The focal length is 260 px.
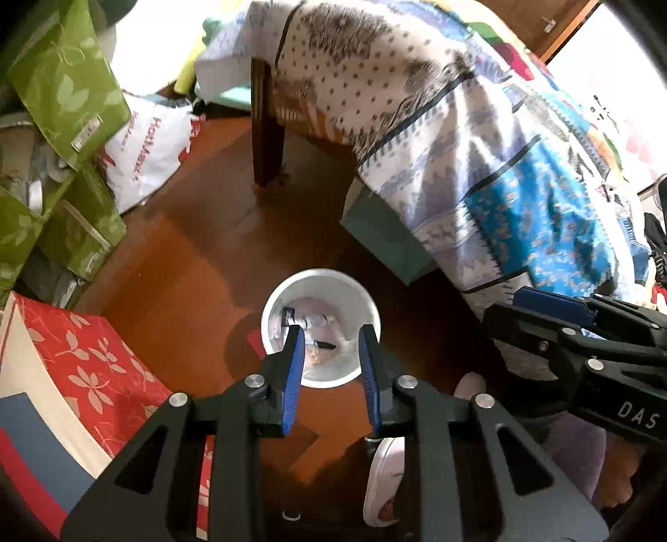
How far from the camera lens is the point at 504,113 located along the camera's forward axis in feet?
0.654

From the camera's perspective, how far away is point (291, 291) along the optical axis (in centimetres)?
42.1

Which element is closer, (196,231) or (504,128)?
(504,128)

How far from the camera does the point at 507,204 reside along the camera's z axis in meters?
0.231

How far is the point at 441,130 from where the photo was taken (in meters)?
0.217

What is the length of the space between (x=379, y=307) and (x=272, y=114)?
480 millimetres

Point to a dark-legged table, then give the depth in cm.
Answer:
(267,138), 45.5 cm

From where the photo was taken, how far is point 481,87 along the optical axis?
181 millimetres

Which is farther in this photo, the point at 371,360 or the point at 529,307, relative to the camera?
the point at 529,307

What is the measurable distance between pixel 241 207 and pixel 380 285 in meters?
0.398

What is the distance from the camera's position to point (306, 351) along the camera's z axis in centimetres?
52.2

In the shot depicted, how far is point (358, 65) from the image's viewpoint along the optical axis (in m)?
0.209

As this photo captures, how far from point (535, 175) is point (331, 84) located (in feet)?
0.863

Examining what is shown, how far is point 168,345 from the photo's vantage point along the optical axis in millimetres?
474

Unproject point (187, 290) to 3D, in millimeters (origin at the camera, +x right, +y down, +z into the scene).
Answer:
(-336, 49, 519)

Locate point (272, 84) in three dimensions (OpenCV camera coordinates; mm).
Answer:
(-88, -267, 294)

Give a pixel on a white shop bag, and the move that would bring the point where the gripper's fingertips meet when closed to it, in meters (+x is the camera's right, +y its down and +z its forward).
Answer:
[150, 150], offset (-0.452, -0.327, 0.332)

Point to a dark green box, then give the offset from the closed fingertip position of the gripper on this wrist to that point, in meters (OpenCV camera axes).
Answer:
(384, 238), offset (0.116, -0.106, 0.451)

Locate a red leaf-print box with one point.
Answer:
[96,355]

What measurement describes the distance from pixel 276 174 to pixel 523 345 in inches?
25.42

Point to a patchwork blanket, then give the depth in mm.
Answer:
[480,159], 229 mm

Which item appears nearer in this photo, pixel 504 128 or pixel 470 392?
pixel 504 128

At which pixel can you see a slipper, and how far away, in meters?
(386,480), 0.373 meters
